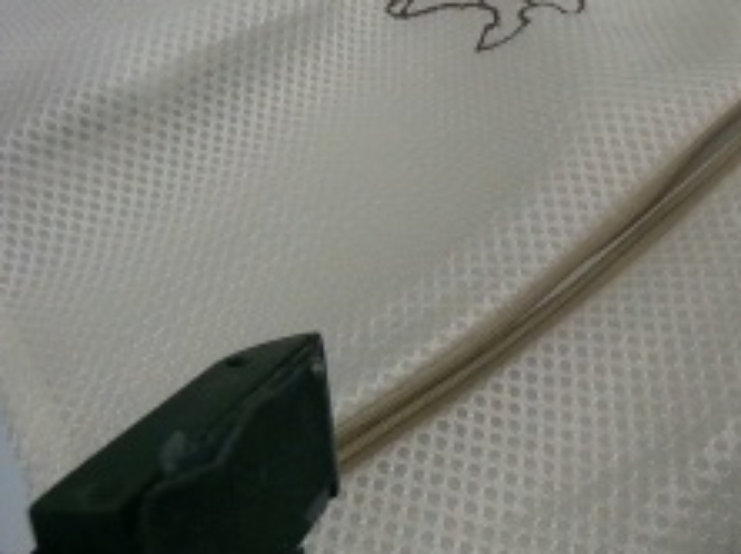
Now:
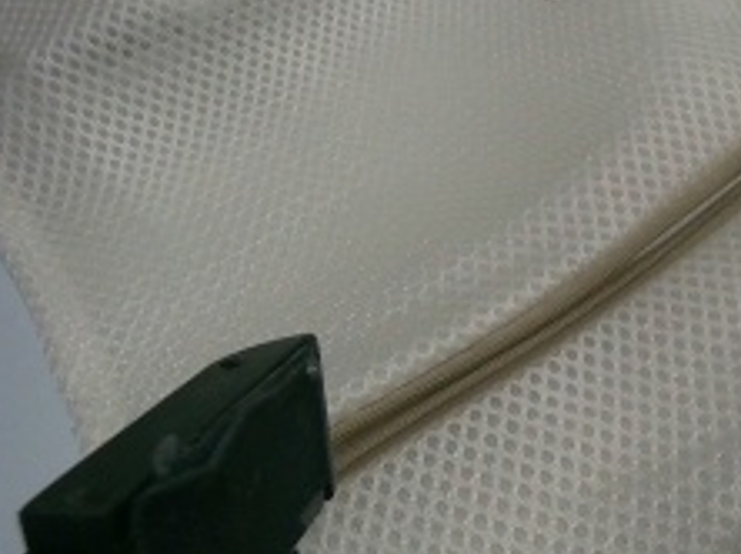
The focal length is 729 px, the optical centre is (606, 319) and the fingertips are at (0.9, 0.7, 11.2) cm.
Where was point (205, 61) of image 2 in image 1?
[158, 138]
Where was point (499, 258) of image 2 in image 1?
[441, 288]
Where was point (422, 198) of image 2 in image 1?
[367, 242]
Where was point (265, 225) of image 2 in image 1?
[216, 286]
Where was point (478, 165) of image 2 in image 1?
[420, 207]
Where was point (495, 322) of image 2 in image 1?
[441, 347]
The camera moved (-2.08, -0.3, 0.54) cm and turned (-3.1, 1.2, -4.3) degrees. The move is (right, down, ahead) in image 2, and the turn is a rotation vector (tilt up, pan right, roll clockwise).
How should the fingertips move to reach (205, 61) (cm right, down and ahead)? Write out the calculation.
Same point in image 1: (158, 138)
Lens distortion: small
Corrected for the turn = (158, 138) rotated by (3.1, -1.2, 4.3) degrees = (146, 58)
Shift in x = 146 - 205 = -59 px
Pixels from centre = 146 - 606 = -460 px
Depth = (focal length * move right - pixels from centre * move ahead) / shift = (729 * (-2.08) - (-460) * 0.54) / (-59) = (-1516.32 - (-248.4)) / (-59) = -1267.92 / (-59) = 21.5 cm
Right of the camera ≈ -12.0 cm
Down from the camera ≈ -7.7 cm
From the fingertips = (right, down, depth) - fingertips = (-12.0, -7.7, 21.5) - (0.9, 0.7, 11.2) = (-12.9, -8.4, 10.3) cm
Between the fingers? no
